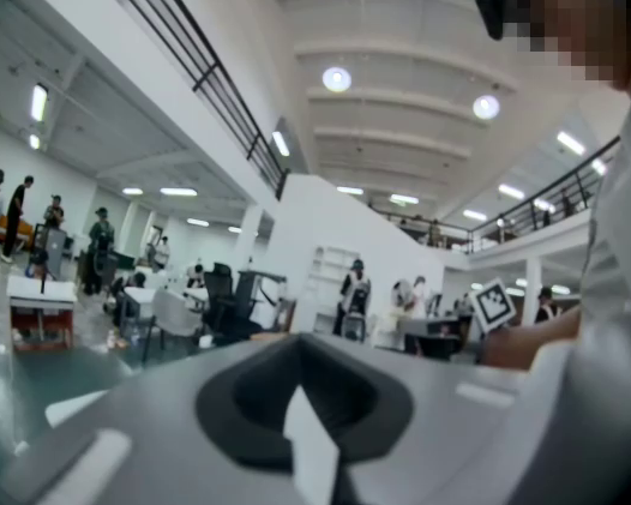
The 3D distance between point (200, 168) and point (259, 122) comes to 1.59 m.
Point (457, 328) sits 0.25 m from the camera.
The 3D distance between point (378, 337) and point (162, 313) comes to 3.61 m.
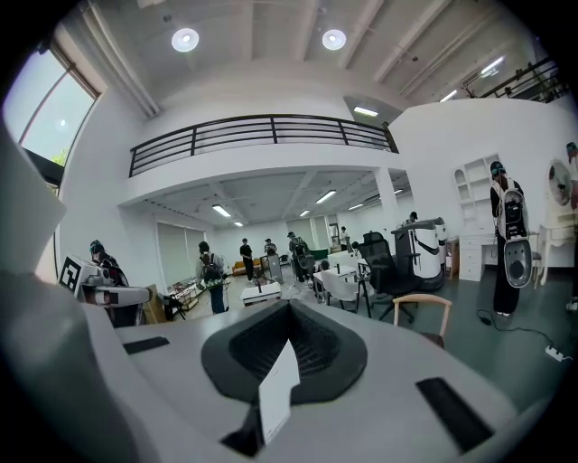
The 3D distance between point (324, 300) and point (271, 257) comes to 2.76 m.
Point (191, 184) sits 1.91 m from the camera.
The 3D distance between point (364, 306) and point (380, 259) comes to 0.76 m.
